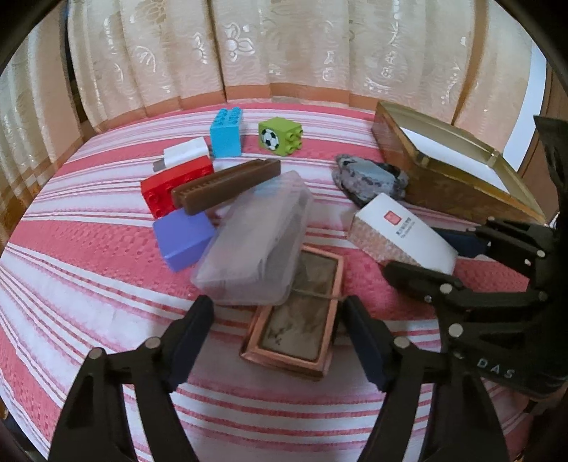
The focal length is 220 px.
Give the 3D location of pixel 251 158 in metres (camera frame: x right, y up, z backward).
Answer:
(-0.029, 0.093, -0.223)

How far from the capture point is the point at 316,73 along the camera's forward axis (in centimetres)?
31.0

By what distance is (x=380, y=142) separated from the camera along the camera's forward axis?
0.24 m

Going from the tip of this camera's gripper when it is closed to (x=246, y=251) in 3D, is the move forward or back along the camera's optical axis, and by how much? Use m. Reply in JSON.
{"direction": "back", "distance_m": 0.022}

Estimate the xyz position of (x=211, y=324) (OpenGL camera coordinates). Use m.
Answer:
(-0.035, -0.043, -0.106)

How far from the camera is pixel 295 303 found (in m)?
0.11

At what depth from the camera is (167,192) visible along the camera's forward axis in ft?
0.51

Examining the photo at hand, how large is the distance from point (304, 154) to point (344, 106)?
0.784 feet

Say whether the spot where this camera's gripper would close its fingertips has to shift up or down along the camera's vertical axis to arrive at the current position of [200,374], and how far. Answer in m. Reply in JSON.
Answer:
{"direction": "down", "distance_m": 0.035}

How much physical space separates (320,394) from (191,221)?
131mm

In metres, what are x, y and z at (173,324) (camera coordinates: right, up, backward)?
(-0.045, -0.035, -0.082)

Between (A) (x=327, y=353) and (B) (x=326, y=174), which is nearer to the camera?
(A) (x=327, y=353)

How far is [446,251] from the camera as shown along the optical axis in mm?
116

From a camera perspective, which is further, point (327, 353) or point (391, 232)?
point (391, 232)

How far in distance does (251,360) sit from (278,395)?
0.03 m

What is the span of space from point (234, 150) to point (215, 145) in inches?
0.89

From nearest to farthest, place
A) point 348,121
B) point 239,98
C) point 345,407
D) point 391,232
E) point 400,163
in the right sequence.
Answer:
point 345,407 → point 391,232 → point 400,163 → point 348,121 → point 239,98

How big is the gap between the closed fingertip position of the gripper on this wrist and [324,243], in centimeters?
5.2

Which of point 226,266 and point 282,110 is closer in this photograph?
point 226,266

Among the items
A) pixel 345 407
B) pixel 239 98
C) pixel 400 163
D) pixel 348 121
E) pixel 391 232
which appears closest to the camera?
pixel 345 407

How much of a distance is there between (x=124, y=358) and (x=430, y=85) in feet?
1.93

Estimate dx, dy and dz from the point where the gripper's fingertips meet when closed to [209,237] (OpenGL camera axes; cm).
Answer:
(-4.3, 3.9, -0.1)

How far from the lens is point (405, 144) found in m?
0.17

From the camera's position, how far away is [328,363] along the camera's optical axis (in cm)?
9.0

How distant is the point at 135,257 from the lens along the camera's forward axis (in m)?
0.14

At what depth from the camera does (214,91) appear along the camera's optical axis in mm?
336

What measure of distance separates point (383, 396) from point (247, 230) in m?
0.12
